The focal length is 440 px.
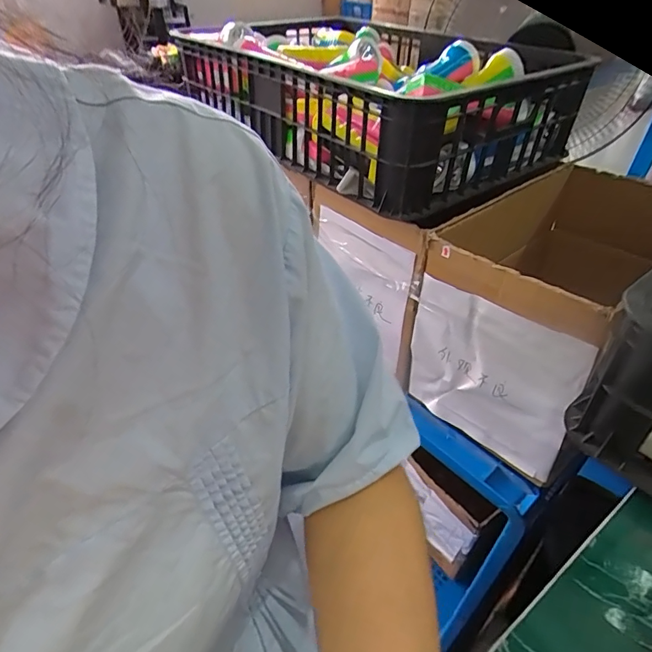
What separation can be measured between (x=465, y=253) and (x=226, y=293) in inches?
13.70

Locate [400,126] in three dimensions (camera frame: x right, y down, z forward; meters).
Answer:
(0.078, -0.211, 0.463)

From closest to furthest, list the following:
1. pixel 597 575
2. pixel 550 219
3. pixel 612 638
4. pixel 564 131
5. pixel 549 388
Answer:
pixel 612 638 → pixel 597 575 → pixel 549 388 → pixel 564 131 → pixel 550 219

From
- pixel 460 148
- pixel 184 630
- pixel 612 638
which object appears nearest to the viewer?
pixel 184 630

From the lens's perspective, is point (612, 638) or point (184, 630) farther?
point (612, 638)

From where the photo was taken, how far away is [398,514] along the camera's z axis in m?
0.265

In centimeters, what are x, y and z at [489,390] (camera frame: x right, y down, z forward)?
(19.2, 7.7, 51.6)

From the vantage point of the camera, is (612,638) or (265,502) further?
(612,638)

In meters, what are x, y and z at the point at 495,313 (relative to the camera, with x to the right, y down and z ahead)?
(0.181, -0.013, 0.466)

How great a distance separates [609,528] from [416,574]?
0.577ft

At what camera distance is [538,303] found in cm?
42.6

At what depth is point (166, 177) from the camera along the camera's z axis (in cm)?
17.1

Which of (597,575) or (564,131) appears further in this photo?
(564,131)

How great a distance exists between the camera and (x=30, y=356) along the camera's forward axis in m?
0.131

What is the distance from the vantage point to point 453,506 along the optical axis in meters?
0.806

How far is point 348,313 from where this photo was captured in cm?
27.7

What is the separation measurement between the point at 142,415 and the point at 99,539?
0.169ft

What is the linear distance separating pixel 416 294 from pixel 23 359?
469mm

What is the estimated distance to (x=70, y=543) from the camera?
0.166 metres

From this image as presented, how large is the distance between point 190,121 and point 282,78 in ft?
1.541

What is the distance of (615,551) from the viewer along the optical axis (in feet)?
1.012

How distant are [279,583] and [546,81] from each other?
578 mm

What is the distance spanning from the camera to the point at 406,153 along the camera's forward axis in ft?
1.598
